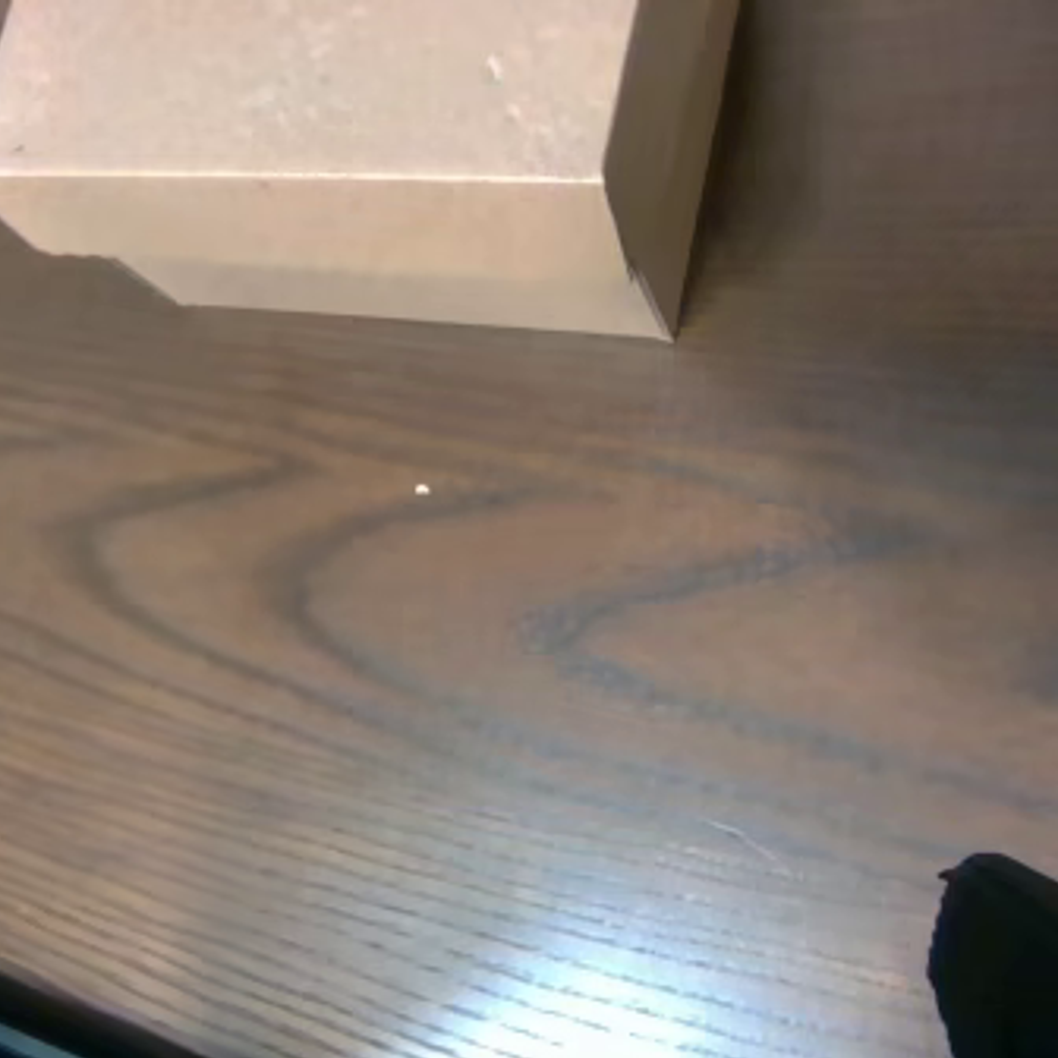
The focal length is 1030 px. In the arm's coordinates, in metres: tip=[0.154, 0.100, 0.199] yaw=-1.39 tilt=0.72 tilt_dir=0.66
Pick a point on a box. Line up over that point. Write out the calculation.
Box: pixel (401, 159)
Spot straight below the gripper: (728, 828)
Error right in the image ≈ -0.055 m
Error up in the image ≈ 0.155 m
Image right, in the arm's axes = (cos(yaw), sin(yaw)) = (cos(-1.39), sin(-1.39)) = (0.180, -0.984)
Image up, in the arm's axes = (-sin(yaw), cos(yaw)) = (0.984, 0.180)
Move = error right · image right + error up · image up = -0.055 · (0.180, -0.984) + 0.155 · (0.984, 0.180) = (0.143, 0.082) m
New position = tip + move = (0.154, 0.100) + (0.143, 0.082) = (0.297, 0.182) m
Distance to move = √(0.143² + 0.082²) = 0.165 m
Lined up before moving (within 0.02 m)? 0.165 ≥ 0.02, so no
